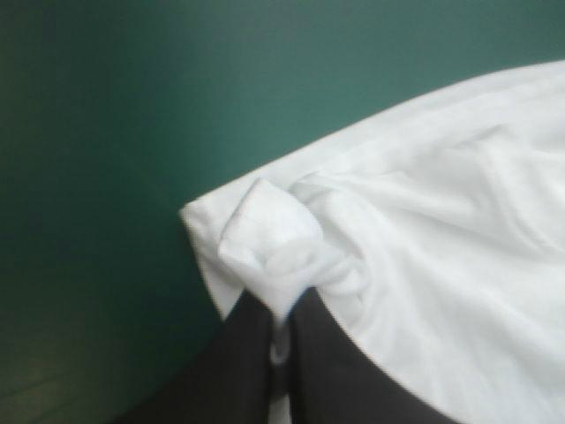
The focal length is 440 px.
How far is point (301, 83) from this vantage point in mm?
210

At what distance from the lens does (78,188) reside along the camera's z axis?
7.69 inches

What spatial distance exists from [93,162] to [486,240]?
0.580ft

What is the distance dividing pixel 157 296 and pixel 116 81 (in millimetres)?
100

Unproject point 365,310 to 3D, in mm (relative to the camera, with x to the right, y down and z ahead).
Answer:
(35, 49, 180)

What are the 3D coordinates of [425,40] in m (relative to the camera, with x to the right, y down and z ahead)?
(0.072, -0.074, 0.215)

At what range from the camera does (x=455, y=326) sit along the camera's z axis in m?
0.184

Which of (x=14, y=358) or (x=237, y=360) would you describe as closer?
(x=237, y=360)

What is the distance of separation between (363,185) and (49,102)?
146 mm

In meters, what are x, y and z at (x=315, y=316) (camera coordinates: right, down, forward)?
(0.008, 0.027, 0.092)

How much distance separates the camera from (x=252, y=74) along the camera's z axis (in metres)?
0.210

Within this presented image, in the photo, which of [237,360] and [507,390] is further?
[507,390]

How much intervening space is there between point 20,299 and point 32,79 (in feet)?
0.323

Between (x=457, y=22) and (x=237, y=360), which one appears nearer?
(x=237, y=360)

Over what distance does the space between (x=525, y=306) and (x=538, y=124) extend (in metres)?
0.082

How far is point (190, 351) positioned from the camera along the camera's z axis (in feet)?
0.625

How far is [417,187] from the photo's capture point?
193mm

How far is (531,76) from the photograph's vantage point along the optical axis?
0.213 metres

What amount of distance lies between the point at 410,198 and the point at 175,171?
106 millimetres

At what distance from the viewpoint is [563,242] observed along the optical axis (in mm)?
187

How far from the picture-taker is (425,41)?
0.215 metres
